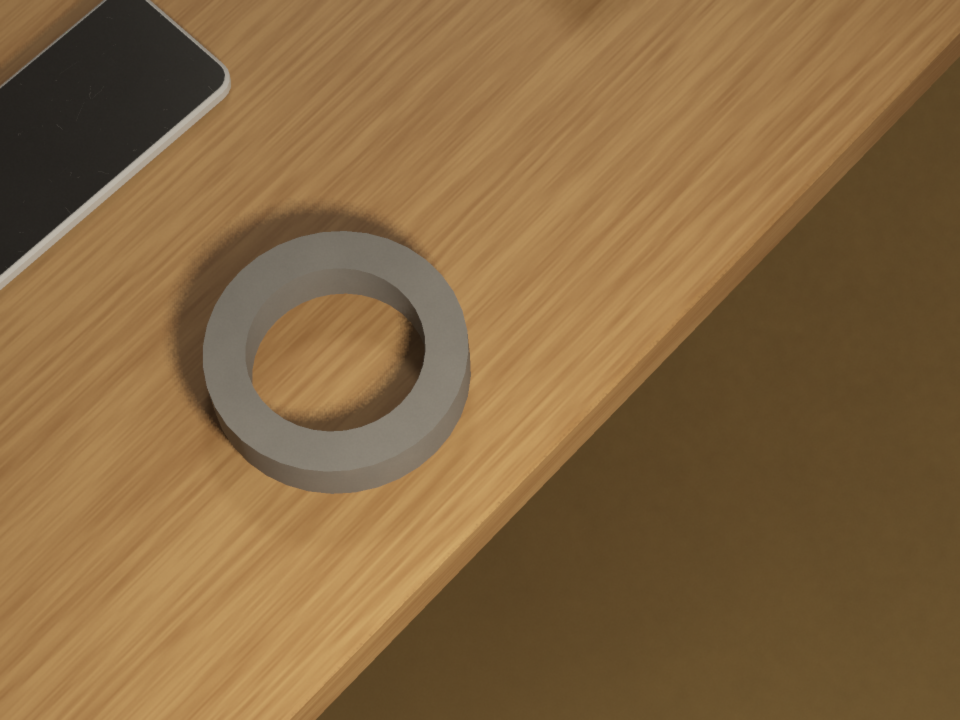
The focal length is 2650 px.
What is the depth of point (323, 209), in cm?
116.8
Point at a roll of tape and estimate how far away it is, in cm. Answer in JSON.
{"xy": [308, 280], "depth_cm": 113.3}
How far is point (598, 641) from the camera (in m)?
2.01
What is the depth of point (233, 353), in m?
1.11
